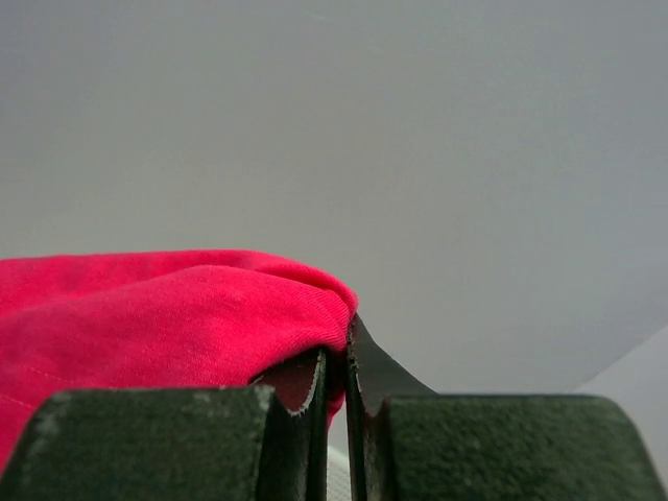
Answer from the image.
Comparing the spot at (248, 324) with the spot at (289, 233), the nearer to the camera is the spot at (248, 324).
For the spot at (401, 38) versus the spot at (568, 282), closer to the camera is the spot at (401, 38).
The depth of the spot at (311, 121) is 54.3 centimetres.
